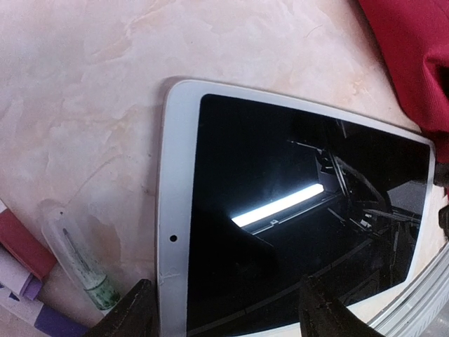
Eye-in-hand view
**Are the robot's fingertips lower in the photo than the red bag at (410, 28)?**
yes

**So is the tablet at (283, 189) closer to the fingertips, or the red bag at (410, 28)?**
tablet

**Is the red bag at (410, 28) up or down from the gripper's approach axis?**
up

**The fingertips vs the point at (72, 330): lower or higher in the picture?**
higher

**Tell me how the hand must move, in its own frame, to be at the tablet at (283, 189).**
right by 2.4 cm, up by 3.3 cm, forward by 2.8 cm

